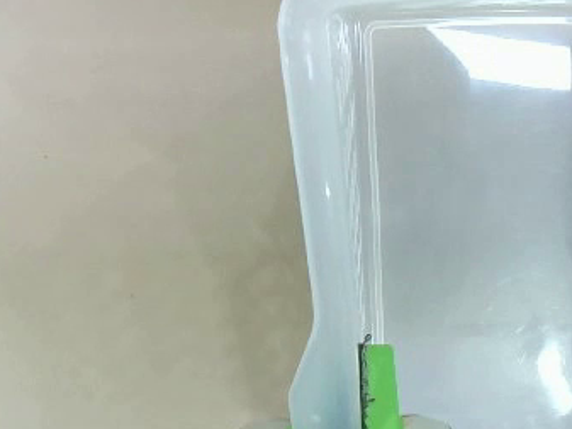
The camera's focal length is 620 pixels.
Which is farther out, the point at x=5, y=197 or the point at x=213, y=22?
point at x=5, y=197
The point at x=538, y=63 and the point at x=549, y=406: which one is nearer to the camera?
point at x=538, y=63
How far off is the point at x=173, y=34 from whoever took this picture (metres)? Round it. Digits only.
0.17
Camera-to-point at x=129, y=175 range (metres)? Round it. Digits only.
0.18
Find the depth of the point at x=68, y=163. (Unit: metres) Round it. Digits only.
0.18
